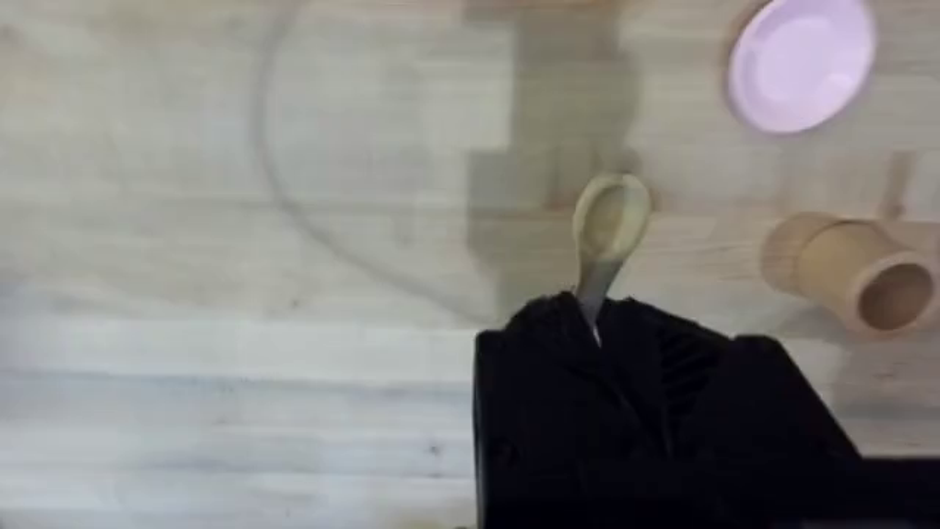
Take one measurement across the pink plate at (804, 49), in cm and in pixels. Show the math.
Real span ≈ 8.1 cm
Opposite edges: (730, 66), (870, 66)
Apparent span = 870 − 730 = 140 px
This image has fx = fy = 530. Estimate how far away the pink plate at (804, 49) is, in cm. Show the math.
Distance = focal length × real span ÷ apparent span = 530 × 8.1 ÷ 140 = 30.7 cm
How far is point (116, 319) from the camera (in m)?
0.392
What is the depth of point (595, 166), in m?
0.347
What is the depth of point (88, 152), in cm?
34.6
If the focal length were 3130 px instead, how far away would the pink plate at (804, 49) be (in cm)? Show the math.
Distance = focal length × real span ÷ apparent span = 3130 × 8.1 ÷ 140 = 181.1 cm
